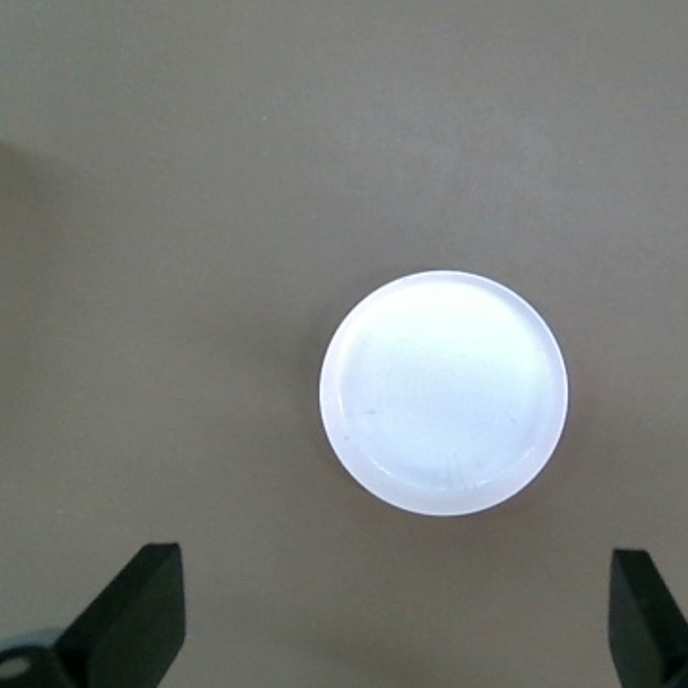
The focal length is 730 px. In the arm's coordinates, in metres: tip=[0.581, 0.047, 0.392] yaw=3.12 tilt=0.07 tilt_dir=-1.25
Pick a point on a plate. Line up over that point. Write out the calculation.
Plate: at (444, 384)
Going straight down, the gripper lands at: (446, 355)
Offset right in the image ≈ -0.003 m
Offset up in the image ≈ -0.022 m
Image right, in the arm's axes = (cos(yaw), sin(yaw)) = (cos(3.12), sin(3.12)) = (-1.000, 0.022)
Image up, in the arm's axes = (-sin(yaw), cos(yaw)) = (-0.022, -1.000)
Move = offset right × image right + offset up × image up = -0.003 × (-1.000, 0.022) + (-0.022) × (-0.022, -1.000) = (0.003, 0.022) m
Target = tip + move = (0.581, 0.047) + (0.003, 0.022) = (0.584, 0.069) m
Length of the move = √(0.003² + 0.022²) = 0.022 m
Already lined up (within 0.02 m)? 0.022 ≥ 0.02, so no
